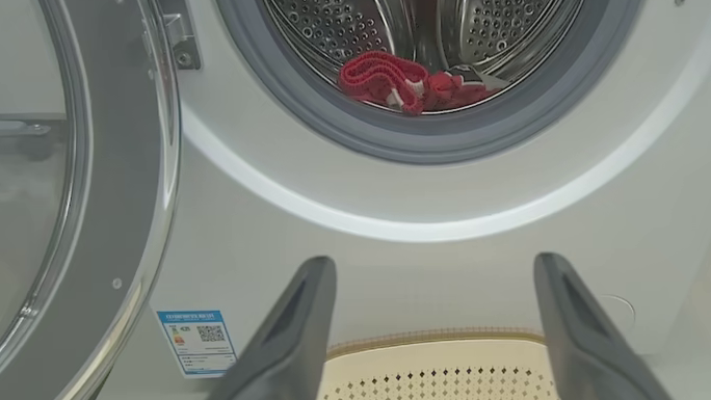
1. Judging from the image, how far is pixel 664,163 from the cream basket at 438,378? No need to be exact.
about 280 millimetres
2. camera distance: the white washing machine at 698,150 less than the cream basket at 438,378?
yes
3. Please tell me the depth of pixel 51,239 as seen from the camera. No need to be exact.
about 276 millimetres
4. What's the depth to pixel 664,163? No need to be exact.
about 396 millimetres
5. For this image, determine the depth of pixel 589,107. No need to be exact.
about 390 millimetres
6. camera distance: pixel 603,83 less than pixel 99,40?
no
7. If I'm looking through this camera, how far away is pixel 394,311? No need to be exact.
about 509 millimetres
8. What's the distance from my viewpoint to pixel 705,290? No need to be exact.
about 656 millimetres
